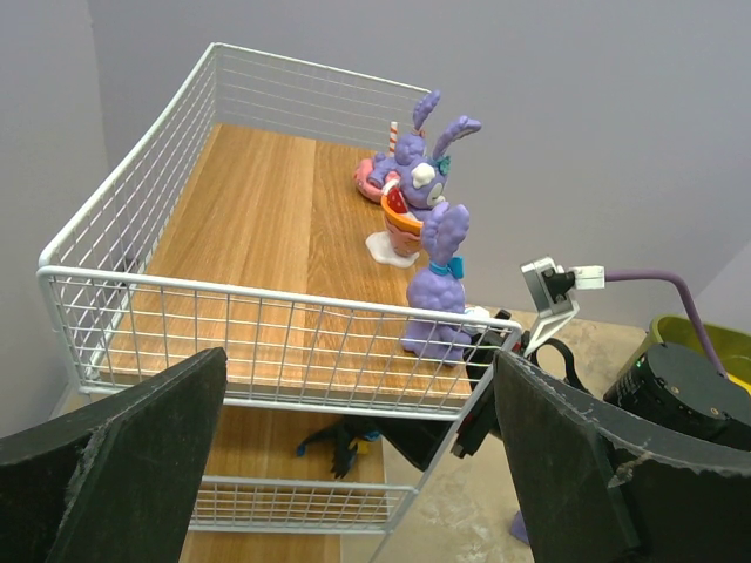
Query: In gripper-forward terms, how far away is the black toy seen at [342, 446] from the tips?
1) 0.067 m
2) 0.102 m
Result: 1)
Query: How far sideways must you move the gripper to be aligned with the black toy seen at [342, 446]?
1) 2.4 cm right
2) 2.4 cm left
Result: 2)
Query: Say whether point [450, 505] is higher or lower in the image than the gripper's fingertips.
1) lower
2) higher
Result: 1)
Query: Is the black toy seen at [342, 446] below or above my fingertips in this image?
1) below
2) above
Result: 1)
